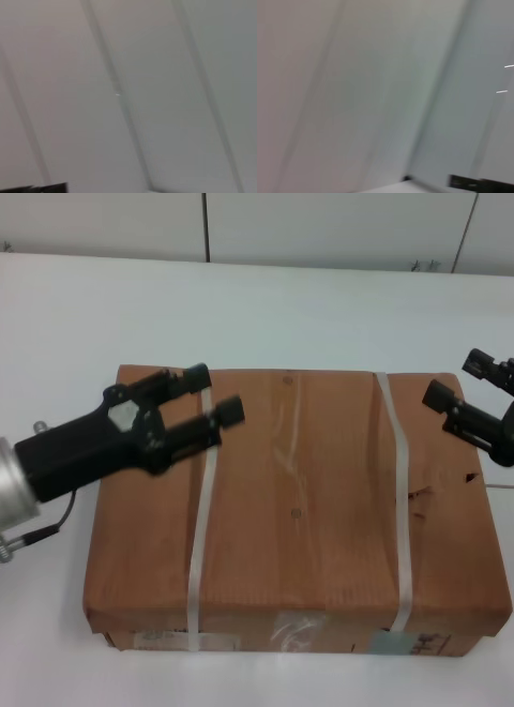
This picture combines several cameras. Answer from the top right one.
farther from camera: pixel (281,181) than pixel (421,112)?
no
Is pixel (316,163) farther from the camera than pixel (492,85)?
no
Let me know the depth of pixel (330,14). Measure in m. Just the number.
0.758
What distance separates pixel (481,30) from the camera, in m? Just the number.
1.316
What depth does the camera see pixel (331,99) at, in m? Just the number.
0.856
